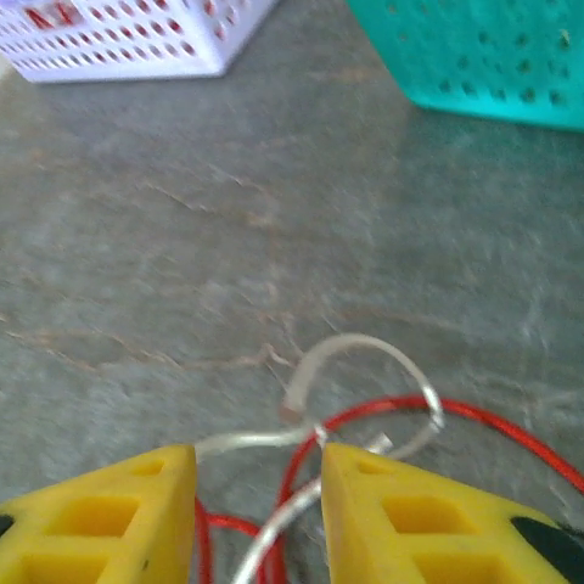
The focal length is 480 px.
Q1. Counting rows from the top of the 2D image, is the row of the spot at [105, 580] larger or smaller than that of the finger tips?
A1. larger

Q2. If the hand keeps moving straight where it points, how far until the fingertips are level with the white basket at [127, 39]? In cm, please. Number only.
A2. 27.7

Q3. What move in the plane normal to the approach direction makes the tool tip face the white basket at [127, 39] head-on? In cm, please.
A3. left 8.5, up 8.3

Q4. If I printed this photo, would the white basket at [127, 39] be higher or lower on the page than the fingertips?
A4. higher

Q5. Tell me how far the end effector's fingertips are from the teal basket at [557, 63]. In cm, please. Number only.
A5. 15.1

